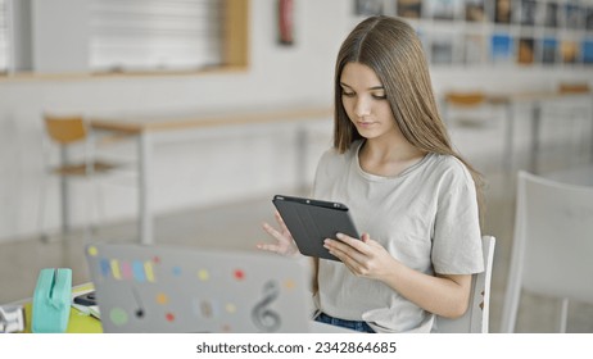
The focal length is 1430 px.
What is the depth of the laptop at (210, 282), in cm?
183.3
